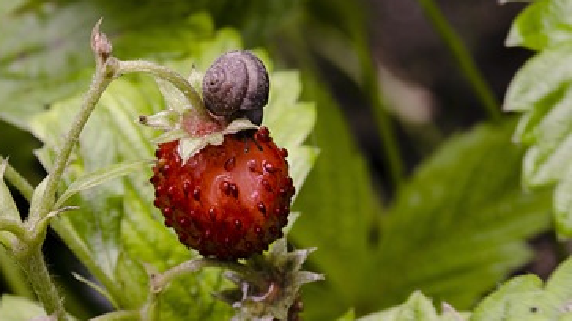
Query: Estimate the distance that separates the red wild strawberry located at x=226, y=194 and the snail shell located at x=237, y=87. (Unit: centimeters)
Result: 1.0 centimeters
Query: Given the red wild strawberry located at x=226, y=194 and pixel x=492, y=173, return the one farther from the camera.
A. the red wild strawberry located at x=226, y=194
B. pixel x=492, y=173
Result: B
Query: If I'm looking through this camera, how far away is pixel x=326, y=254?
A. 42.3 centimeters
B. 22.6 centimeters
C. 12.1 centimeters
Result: B
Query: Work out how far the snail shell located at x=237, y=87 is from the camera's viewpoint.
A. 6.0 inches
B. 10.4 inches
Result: A
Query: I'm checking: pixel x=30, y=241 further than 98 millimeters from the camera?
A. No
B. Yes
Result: B
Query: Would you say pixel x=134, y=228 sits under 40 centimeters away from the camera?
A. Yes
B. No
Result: A
